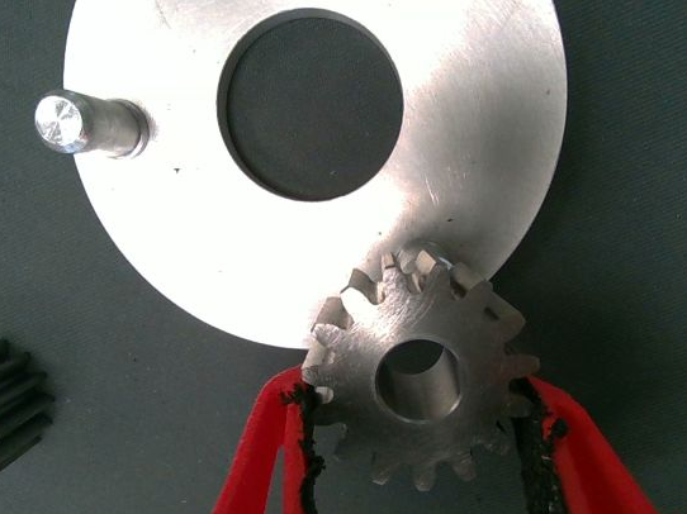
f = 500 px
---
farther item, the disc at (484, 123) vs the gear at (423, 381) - the disc
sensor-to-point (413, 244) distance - 5.3 inches
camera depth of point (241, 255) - 5.5 inches
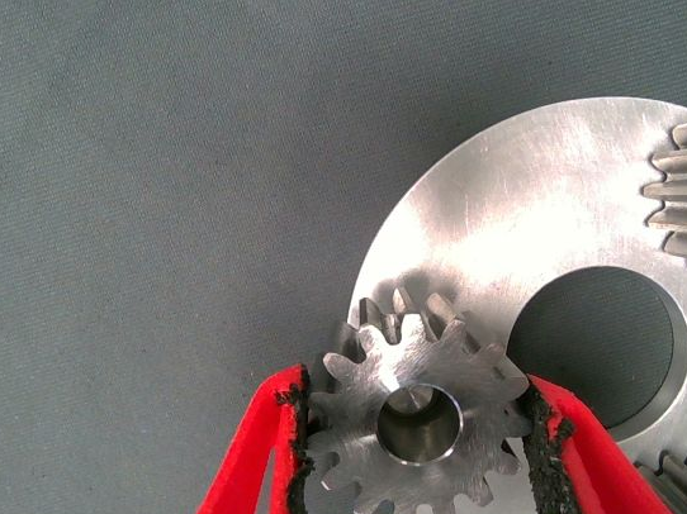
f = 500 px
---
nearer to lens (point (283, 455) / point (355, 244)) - point (283, 455)
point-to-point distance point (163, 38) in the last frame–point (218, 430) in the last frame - 4.2 inches
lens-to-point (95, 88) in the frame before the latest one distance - 5.3 inches
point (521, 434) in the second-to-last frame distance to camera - 3.4 inches
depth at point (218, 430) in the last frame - 5.5 inches
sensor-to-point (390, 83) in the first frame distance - 5.3 inches
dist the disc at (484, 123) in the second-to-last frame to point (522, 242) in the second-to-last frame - 1.4 inches
